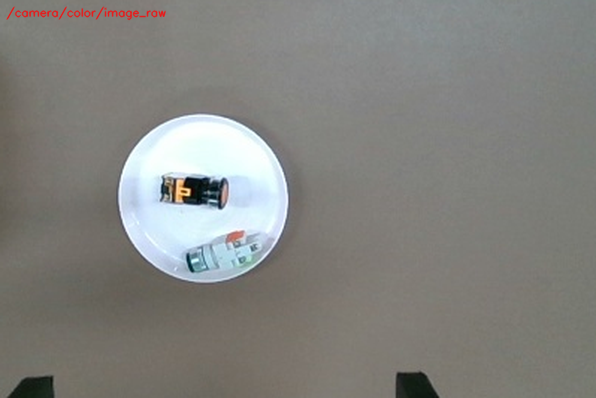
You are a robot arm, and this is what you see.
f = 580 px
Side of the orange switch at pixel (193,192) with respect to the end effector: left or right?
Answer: left
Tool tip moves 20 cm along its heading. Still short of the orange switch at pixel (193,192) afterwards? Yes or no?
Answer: yes
